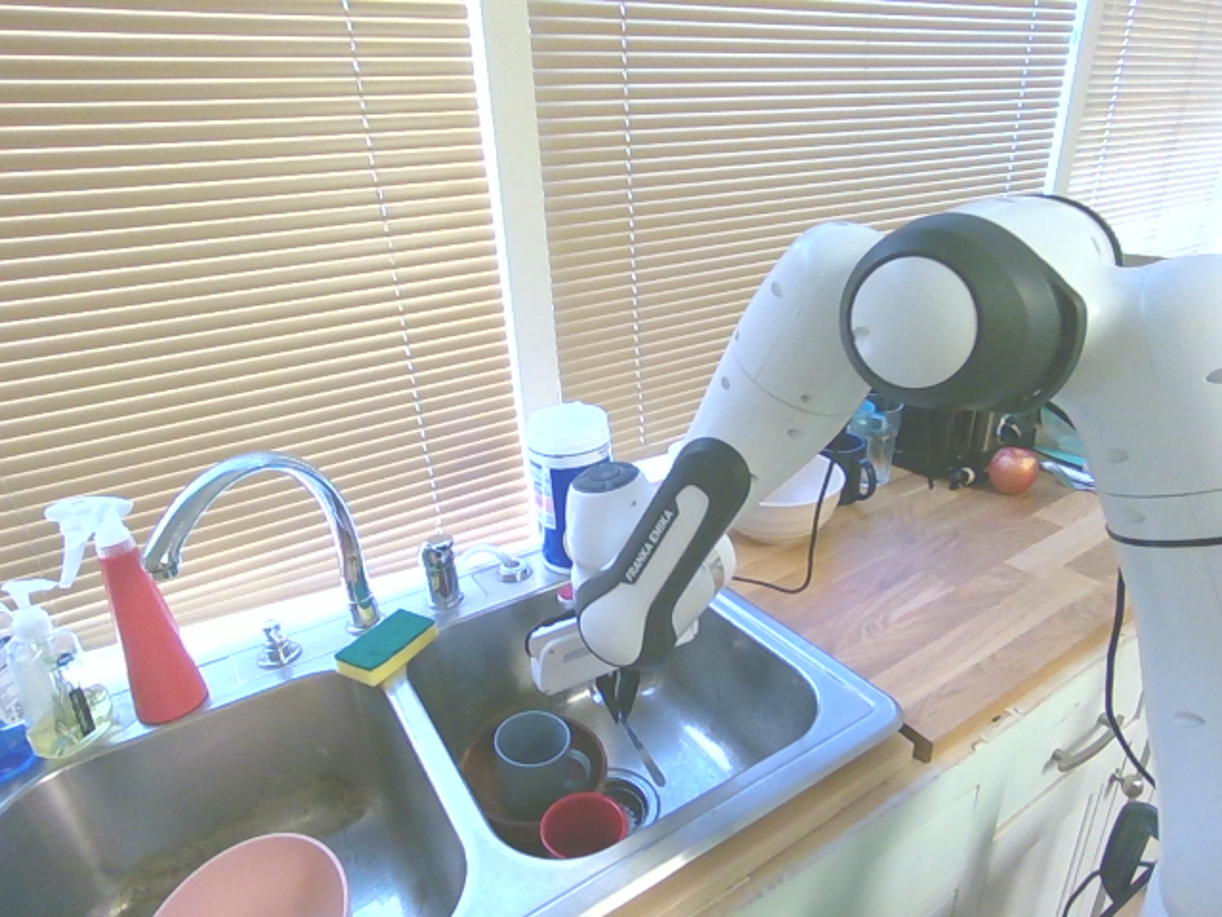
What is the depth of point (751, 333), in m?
0.540
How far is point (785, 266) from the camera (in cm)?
51.7
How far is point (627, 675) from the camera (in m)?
0.886
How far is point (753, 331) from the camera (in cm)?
53.8
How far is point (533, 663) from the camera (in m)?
0.822
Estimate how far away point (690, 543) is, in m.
0.587
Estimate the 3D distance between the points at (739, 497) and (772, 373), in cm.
9.6
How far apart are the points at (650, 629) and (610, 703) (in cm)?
30.0
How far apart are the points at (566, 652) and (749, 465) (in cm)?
36.7
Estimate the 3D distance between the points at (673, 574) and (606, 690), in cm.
33.6
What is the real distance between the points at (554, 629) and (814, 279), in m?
0.481
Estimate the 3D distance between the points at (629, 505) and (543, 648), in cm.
19.6
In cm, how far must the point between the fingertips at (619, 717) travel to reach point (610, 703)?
4.5
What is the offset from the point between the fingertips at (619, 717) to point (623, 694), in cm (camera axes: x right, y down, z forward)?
0.4, -3.8, -3.1
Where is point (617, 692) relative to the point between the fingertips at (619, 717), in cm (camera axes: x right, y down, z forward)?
-0.3, -4.2, -3.7
